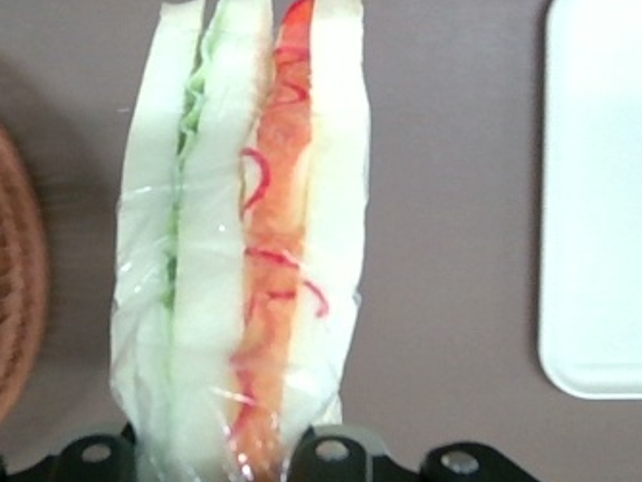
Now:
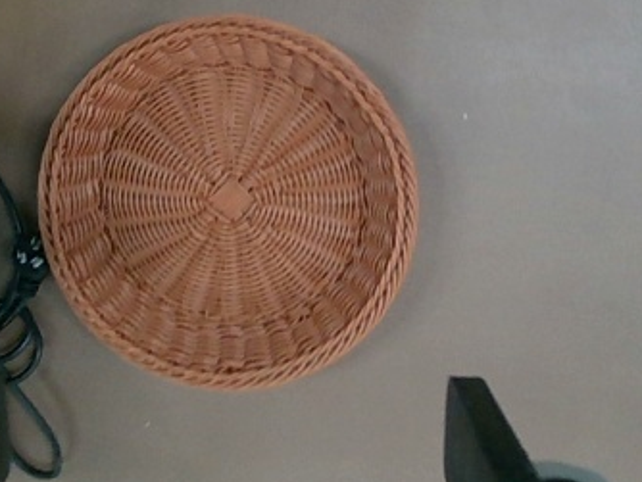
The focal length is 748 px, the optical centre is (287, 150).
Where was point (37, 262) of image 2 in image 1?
out of view
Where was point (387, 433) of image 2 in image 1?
out of view
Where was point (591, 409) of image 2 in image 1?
hidden
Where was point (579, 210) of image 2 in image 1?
hidden
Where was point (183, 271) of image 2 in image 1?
out of view
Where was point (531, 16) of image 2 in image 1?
out of view
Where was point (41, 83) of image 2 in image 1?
out of view
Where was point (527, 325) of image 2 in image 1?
hidden
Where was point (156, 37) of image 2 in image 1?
out of view
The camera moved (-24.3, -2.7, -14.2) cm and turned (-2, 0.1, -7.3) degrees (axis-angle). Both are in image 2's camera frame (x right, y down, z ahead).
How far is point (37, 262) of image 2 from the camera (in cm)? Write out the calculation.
Match in image 1: out of view, so can't triangulate
Depth by eye ≈ 61.9 cm
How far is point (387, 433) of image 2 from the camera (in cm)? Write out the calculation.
Match in image 1: out of view, so can't triangulate
Depth by eye ≈ 64.8 cm
